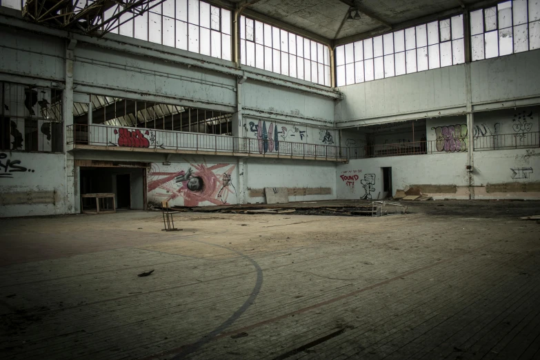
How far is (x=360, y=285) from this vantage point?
4.12m

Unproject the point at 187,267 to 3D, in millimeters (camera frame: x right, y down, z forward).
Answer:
(-1100, 1179, 5172)

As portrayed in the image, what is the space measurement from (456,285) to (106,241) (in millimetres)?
6780

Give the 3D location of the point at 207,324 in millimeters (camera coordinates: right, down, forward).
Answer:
(-486, 1132, 3021)

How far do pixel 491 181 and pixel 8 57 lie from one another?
2780 centimetres

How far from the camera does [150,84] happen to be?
21438mm

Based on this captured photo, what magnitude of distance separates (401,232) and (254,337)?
652 cm

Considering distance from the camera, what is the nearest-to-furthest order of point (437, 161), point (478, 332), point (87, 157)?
1. point (478, 332)
2. point (87, 157)
3. point (437, 161)

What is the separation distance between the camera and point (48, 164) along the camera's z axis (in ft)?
57.6

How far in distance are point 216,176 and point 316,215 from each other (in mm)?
11268

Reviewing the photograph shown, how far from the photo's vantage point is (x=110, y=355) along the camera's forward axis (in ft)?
8.20

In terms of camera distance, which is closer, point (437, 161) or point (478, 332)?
point (478, 332)

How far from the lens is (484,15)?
83.9 ft

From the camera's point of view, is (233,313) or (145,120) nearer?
(233,313)

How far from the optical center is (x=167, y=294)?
3.90m

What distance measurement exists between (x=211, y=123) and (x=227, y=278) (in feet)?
68.0

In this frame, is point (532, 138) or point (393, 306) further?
point (532, 138)

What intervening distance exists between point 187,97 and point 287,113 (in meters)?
8.74

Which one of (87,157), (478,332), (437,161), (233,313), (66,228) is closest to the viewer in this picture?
(478,332)

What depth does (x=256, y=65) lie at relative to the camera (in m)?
26.9

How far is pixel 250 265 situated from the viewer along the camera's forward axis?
523 cm

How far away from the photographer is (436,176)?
27.8 metres

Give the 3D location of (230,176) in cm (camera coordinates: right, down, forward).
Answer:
(-261, -25, 2519)
